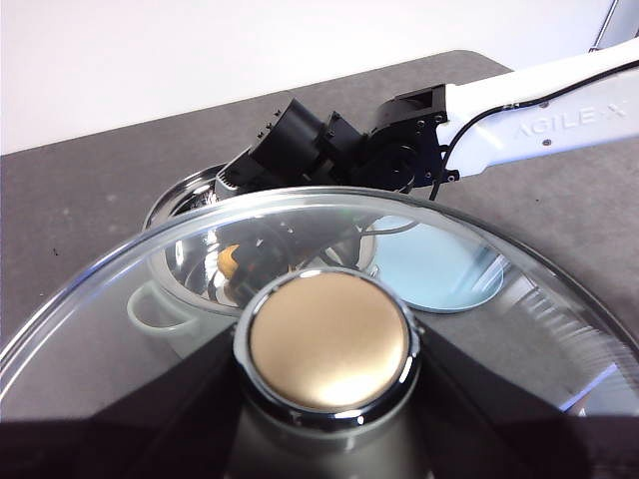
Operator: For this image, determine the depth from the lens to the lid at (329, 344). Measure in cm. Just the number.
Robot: 9.5
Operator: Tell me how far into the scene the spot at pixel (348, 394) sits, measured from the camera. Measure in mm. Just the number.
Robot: 87
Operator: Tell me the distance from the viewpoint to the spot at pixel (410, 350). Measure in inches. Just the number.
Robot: 3.9
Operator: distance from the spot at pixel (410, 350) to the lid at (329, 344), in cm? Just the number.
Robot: 1.8
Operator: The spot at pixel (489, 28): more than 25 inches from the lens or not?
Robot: Yes.
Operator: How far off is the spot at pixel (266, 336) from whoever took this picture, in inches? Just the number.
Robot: 3.8
